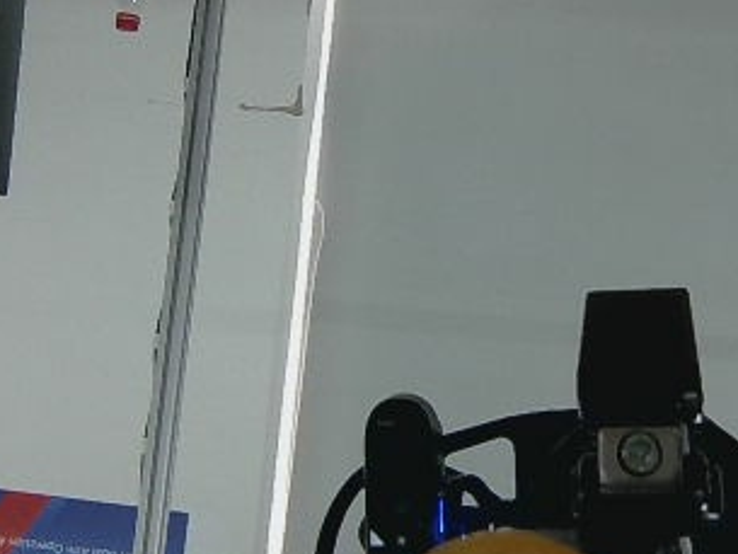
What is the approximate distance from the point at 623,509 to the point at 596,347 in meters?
0.04

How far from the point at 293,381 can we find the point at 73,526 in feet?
1.92

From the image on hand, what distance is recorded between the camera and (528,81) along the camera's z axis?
8.315 ft

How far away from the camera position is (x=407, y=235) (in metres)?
2.59

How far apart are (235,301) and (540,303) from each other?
696 mm

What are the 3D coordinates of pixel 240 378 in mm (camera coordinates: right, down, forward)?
(-287, 227, 2618)

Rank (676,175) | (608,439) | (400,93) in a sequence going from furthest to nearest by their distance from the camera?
(400,93)
(676,175)
(608,439)

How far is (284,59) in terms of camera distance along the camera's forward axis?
2647mm

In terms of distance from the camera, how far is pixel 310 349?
2631 millimetres

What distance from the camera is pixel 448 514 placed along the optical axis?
14.19 inches

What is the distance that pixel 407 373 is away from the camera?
101.54 inches

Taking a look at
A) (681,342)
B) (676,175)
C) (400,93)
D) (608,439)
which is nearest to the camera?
(608,439)

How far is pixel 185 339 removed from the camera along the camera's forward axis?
4.692 ft

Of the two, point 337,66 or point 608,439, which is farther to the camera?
point 337,66

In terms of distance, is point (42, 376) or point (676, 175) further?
point (42, 376)

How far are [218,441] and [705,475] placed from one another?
2.44m

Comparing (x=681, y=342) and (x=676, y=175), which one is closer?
(x=681, y=342)

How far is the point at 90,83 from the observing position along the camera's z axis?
268.9 centimetres

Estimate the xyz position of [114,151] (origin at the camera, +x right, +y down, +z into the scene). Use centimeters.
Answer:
(-58.7, -29.4, 267.0)

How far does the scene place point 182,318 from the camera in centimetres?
142.6

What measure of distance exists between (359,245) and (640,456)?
7.819ft

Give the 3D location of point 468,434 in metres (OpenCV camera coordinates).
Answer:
(0.032, 0.051, 0.369)

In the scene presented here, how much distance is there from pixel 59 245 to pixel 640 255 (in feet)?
4.38
